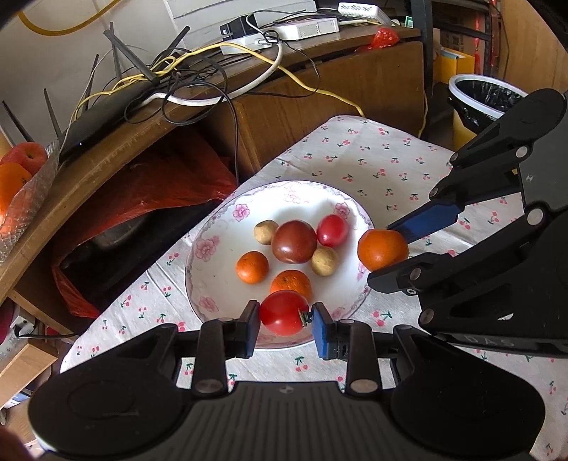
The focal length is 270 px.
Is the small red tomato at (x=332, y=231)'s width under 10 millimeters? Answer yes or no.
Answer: no
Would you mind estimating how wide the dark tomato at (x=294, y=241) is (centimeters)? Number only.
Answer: 3.7
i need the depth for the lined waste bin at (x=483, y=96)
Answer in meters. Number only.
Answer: 0.446
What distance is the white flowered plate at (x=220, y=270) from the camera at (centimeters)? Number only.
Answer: 25.6
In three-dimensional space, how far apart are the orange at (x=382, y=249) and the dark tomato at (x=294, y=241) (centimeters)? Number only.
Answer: 9.4
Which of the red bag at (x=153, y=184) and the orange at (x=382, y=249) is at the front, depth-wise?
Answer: orange
